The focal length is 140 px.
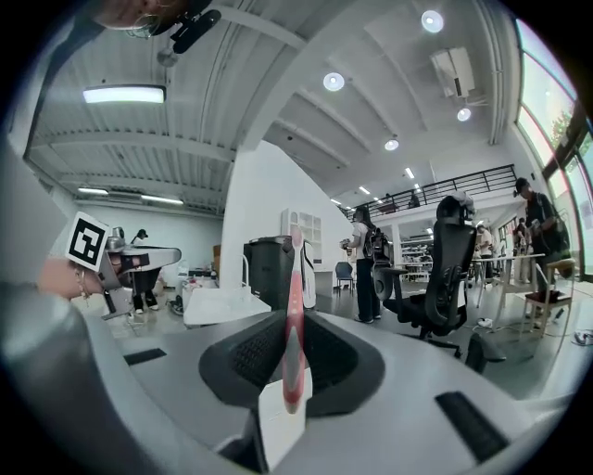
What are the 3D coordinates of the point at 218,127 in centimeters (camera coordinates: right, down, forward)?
(-110.3, -163.3, 150.6)

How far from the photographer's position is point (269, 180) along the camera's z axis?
9.411ft

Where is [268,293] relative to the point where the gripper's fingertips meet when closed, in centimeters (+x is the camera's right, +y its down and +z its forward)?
(-27.6, 47.6, 127.1)

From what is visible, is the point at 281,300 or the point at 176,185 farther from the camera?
the point at 176,185

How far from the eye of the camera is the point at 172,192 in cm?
283.1

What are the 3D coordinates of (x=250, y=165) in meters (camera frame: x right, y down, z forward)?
(-0.632, -1.073, 1.765)

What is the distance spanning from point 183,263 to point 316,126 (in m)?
6.863

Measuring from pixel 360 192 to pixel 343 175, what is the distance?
1.344 meters

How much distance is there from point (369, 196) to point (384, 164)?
193.2 cm

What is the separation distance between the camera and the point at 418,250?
4.448 meters

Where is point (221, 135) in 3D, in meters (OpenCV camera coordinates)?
(-1.118, -1.611, 1.671)

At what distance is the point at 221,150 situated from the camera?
1896mm

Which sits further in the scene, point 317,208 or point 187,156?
point 317,208

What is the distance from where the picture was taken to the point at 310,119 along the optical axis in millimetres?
4337

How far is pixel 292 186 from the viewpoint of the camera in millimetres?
3259

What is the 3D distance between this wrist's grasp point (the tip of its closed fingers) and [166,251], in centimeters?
24.4

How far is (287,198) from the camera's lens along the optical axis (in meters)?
3.117

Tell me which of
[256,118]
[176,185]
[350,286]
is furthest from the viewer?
[350,286]

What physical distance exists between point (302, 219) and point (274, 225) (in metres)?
0.666

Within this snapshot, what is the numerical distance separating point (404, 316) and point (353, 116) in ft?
21.016

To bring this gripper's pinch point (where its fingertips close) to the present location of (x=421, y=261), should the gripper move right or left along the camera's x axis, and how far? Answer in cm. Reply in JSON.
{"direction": "right", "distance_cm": 485.5}

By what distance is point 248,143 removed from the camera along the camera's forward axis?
1.618 metres

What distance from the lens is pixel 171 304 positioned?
6.870ft

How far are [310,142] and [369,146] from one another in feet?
8.982

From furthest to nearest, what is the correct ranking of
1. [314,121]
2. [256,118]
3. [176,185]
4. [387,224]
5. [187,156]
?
[387,224] → [314,121] → [176,185] → [187,156] → [256,118]

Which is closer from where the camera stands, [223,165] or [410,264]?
[223,165]

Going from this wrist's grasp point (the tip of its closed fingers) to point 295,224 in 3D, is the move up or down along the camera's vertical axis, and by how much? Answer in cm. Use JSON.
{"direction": "up", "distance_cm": 41.2}
